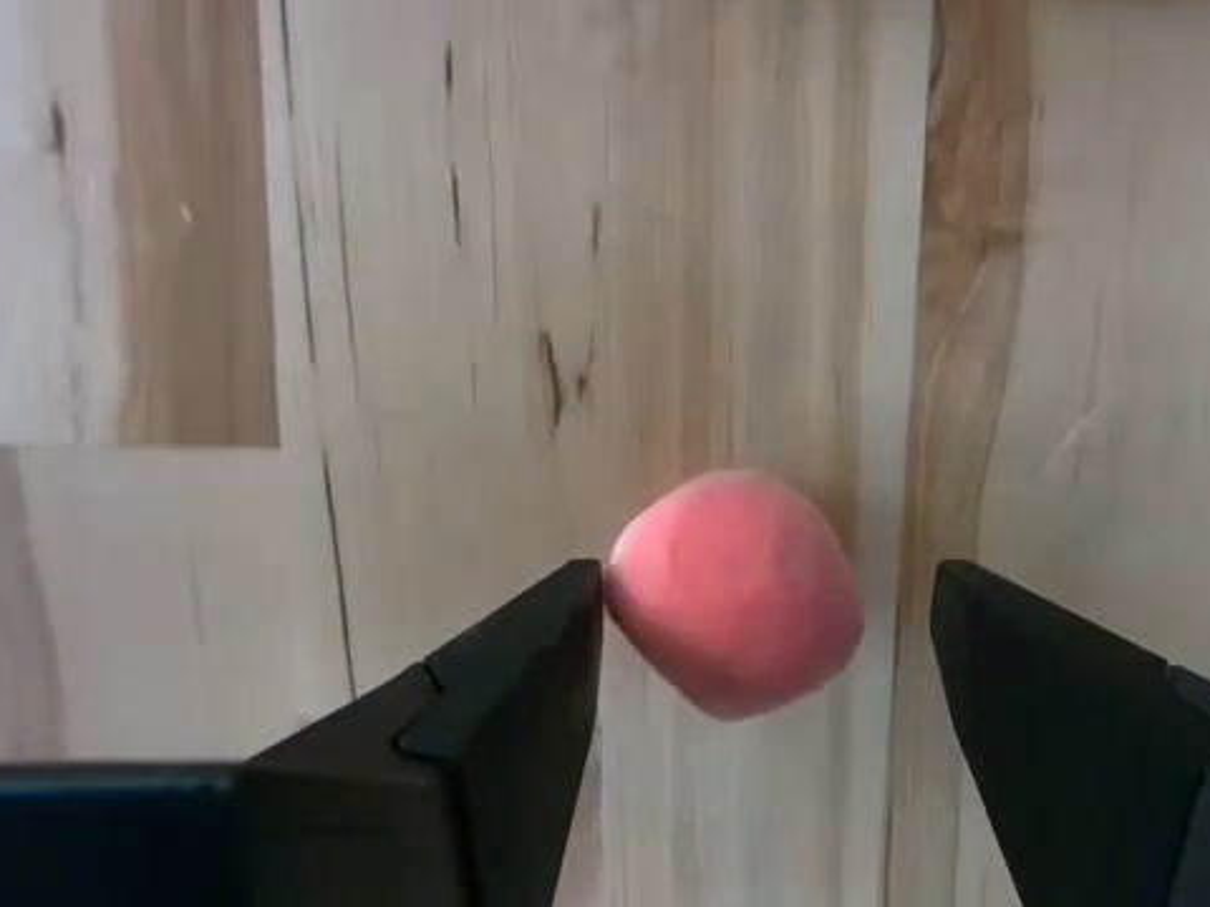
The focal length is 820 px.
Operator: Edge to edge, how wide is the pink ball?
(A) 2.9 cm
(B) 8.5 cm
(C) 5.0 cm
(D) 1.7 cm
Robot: A
